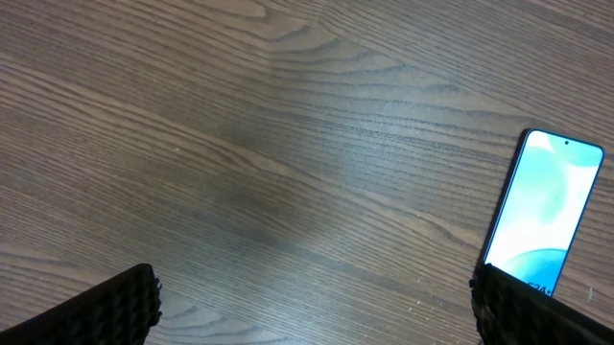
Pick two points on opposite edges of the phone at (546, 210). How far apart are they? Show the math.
True size ≈ 7.7 cm
Endpoints: (502, 194), (578, 222)
Apparent size = sqrt((578 - 502)^2 + (222 - 194)^2) = 81 px
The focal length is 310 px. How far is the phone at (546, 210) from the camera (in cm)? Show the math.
Depth = focal length * true size / apparent size = 310 * 7.7 / 81 = 29.5 cm
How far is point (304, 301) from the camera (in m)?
0.304
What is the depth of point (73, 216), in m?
0.292
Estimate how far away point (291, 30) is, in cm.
27.5
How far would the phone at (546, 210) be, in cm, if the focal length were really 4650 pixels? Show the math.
Depth = focal length * true size / apparent size = 4650 * 7.7 / 81 = 442.0 cm
